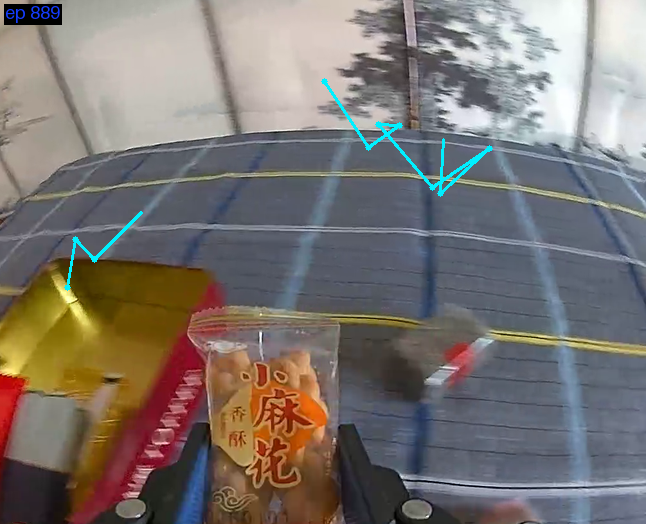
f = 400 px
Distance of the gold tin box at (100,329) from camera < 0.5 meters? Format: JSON {"answer": true}
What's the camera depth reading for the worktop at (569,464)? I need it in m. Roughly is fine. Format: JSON {"answer_m": 0.17}
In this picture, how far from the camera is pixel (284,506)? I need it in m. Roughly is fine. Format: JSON {"answer_m": 0.09}
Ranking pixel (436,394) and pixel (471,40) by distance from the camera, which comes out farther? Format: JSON {"answer": "pixel (471,40)"}
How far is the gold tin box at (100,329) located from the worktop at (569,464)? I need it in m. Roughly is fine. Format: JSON {"answer_m": 0.35}
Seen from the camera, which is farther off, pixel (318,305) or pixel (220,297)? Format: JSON {"answer": "pixel (318,305)"}
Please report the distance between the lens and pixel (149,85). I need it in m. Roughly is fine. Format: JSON {"answer_m": 0.98}
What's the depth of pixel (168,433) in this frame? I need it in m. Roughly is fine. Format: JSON {"answer_m": 0.19}
